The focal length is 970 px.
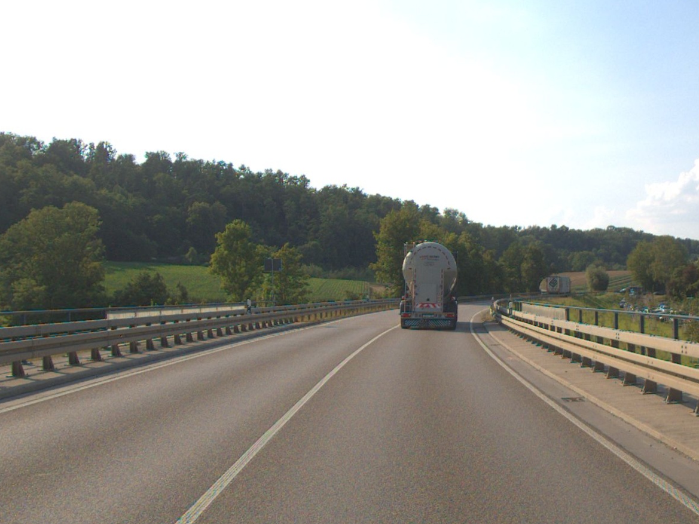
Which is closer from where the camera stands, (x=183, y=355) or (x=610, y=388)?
(x=610, y=388)

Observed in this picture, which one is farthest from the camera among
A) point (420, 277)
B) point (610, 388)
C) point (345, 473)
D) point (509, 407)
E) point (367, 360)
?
point (420, 277)

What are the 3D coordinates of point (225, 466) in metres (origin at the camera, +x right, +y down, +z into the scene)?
(-1.12, 1.76, 8.72)

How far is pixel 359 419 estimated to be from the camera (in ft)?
39.8

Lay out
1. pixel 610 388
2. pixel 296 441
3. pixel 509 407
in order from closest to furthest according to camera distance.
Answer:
1. pixel 296 441
2. pixel 509 407
3. pixel 610 388

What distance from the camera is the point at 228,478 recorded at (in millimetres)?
8100

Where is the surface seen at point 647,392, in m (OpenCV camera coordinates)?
(4.39, 1.84, 13.97)

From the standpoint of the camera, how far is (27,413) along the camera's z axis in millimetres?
12329

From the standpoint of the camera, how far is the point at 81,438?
33.9 feet

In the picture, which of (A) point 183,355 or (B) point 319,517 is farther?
(A) point 183,355

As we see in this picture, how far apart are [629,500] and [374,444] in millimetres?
3253

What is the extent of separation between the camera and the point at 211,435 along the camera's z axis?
1062 centimetres

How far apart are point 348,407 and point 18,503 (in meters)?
6.55

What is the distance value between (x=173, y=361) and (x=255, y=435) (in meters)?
11.8

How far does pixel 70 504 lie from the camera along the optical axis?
7.13 metres

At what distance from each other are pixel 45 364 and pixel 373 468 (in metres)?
11.0

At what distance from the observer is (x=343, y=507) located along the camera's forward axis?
698cm

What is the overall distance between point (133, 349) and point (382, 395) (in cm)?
1002

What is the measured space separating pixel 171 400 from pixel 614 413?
623 centimetres

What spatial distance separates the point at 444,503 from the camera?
7.09 meters

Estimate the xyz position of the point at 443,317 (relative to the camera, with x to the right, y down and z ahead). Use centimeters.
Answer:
(416, 233, 4242)

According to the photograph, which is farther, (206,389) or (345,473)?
(206,389)

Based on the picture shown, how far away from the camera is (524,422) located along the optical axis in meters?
12.0
